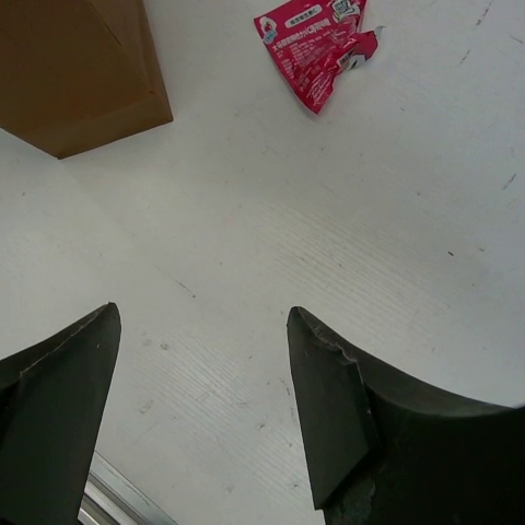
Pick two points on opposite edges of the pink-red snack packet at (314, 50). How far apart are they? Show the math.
Physical size ~ 6.8 cm
Opposite edges: (279, 69), (360, 26)
Apparent size = sqrt((360 - 279)**2 + (69 - 26)**2) = 92 px
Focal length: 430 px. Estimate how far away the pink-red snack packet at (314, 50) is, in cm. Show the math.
Depth = focal length * physical size / apparent size = 430 * 6.8 / 92 = 31.8 cm
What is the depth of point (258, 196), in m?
0.351
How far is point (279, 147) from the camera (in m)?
0.351
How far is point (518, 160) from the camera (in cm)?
31.9
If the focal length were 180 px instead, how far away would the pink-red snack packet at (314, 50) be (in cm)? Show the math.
Depth = focal length * physical size / apparent size = 180 * 6.8 / 92 = 13.3 cm
